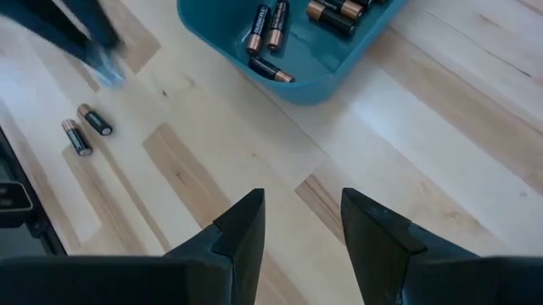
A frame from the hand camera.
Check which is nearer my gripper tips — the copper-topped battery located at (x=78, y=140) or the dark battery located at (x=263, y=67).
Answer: dark battery
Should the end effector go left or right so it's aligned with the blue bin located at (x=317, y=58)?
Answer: right
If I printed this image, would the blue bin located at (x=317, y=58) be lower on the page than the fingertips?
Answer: no
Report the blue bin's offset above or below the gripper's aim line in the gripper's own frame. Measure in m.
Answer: up by 0.051
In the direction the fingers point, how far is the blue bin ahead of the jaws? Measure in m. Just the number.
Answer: 0.178
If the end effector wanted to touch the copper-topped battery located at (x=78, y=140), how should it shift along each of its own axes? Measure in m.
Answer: left by 0.233; down by 0.036; forward by 0.198
